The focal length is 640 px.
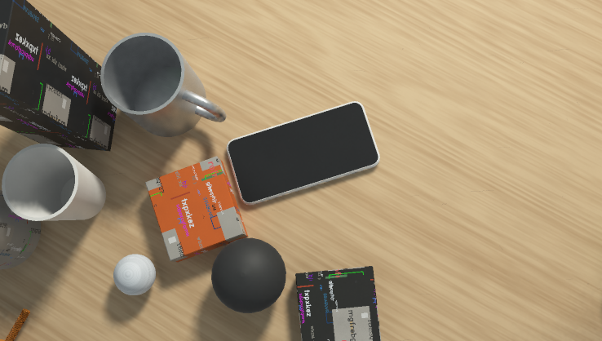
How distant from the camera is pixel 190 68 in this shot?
621 mm

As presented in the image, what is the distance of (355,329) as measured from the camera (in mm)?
597

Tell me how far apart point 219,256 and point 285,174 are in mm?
111

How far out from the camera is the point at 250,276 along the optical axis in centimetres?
57.0

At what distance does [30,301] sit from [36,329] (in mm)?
29

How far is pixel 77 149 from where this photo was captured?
67.6 centimetres

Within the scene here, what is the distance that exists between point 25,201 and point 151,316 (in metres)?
0.162

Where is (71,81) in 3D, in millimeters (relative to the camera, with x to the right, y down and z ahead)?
(-202, -78, 571)

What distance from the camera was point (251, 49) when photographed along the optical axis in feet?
2.236

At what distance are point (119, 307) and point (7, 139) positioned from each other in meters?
0.216

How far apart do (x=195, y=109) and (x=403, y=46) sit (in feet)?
0.736

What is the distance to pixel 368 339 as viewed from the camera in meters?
0.595

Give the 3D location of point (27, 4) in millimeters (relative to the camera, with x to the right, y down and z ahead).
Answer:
(-205, -125, 489)

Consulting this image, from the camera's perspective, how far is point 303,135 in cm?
65.2

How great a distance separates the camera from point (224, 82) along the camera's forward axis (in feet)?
2.222

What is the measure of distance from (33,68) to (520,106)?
1.488 ft

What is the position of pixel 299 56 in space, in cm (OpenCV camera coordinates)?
(-0.1, -11.9, 67.6)

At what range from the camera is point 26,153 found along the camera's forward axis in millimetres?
586
